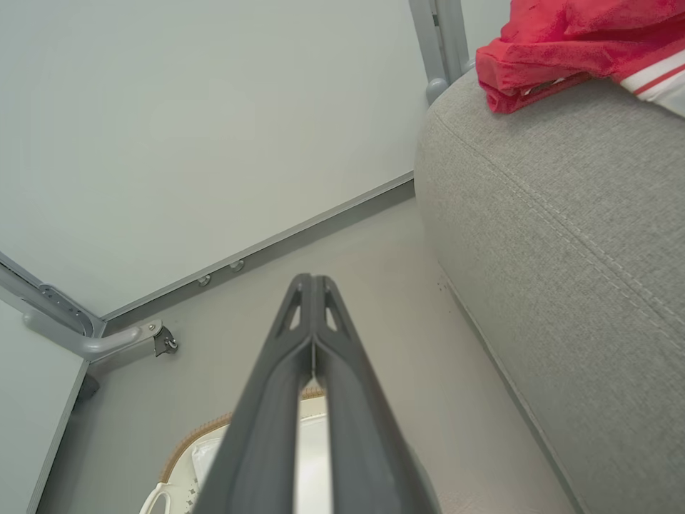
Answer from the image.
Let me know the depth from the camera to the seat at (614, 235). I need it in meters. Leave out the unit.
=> 0.212
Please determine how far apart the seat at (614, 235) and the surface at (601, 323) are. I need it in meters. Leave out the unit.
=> 0.050
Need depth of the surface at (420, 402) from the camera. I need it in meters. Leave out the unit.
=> 0.515
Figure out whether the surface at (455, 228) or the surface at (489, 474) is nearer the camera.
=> surface at (455, 228)
